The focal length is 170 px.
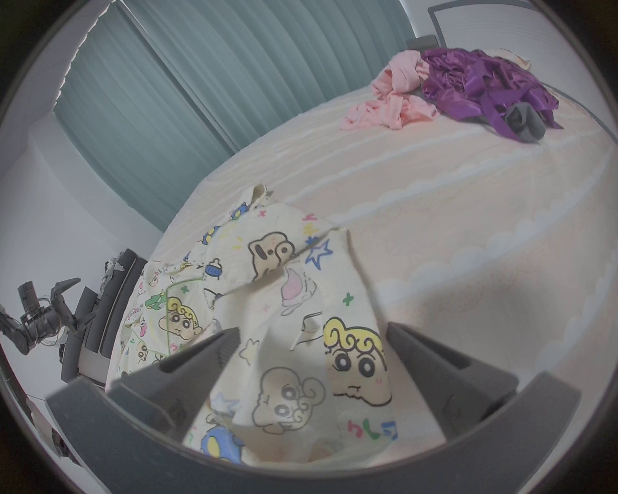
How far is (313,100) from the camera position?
3.284 feet

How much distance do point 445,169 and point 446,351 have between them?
0.160 metres

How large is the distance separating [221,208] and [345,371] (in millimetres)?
389

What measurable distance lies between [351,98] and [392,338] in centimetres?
82.4

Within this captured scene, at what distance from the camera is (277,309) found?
0.126 meters

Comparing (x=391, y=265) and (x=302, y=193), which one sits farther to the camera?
(x=302, y=193)

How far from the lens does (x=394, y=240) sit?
0.374ft

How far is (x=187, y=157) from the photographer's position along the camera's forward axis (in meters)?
1.221

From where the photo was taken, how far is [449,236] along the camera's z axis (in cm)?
9.4

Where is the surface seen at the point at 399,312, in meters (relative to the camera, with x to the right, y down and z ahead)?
(0.053, 0.038, 0.086)

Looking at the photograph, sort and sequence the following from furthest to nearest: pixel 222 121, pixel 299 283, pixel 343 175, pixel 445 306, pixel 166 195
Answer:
pixel 166 195 → pixel 222 121 → pixel 343 175 → pixel 299 283 → pixel 445 306

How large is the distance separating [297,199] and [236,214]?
106mm

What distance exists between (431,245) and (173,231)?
31.17 inches

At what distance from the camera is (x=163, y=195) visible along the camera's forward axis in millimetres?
1457

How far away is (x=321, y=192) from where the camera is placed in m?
0.192

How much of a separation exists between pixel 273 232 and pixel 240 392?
0.127 m

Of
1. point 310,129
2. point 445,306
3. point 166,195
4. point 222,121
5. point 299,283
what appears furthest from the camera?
point 166,195

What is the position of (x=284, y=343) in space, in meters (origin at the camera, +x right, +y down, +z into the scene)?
(-0.016, 0.066, 0.103)

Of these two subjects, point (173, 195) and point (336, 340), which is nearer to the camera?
point (336, 340)

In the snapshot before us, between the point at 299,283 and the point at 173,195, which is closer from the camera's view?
the point at 299,283

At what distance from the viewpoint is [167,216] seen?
1.677 metres

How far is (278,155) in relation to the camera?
1.283 feet

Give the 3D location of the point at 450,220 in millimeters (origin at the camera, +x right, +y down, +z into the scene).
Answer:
(105, -20, 99)
